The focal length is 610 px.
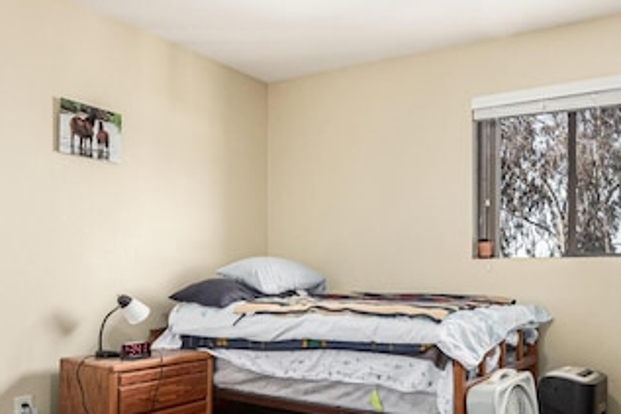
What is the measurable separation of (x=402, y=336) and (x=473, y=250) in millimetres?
1268

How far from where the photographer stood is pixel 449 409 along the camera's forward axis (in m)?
2.52

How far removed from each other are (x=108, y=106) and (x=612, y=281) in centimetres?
310

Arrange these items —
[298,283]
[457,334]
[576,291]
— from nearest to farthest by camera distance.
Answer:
1. [457,334]
2. [576,291]
3. [298,283]

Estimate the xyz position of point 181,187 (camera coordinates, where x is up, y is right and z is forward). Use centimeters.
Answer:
(11, -83, 423)

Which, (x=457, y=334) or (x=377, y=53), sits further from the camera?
(x=377, y=53)

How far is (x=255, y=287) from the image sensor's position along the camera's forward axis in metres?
3.89

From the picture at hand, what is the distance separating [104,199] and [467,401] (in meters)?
2.42

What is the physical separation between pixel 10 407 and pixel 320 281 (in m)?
2.01

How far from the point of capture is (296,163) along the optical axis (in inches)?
188

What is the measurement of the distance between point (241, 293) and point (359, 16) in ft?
5.85

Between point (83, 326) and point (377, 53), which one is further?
point (377, 53)

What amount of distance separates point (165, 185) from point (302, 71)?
4.50ft

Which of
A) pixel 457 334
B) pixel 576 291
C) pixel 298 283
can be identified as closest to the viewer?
pixel 457 334

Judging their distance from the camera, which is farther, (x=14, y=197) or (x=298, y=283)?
(x=298, y=283)

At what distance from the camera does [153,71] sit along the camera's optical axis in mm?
4127

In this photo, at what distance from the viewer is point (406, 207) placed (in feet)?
13.6

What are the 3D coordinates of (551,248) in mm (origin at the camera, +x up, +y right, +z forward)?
(-254, 1496, 3581)

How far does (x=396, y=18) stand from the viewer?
12.0ft

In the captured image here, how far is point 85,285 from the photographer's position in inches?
142

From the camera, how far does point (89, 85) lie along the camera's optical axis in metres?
3.75

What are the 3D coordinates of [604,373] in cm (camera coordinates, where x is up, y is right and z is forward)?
(-92, 163, 310)

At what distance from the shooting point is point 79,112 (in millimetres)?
3653
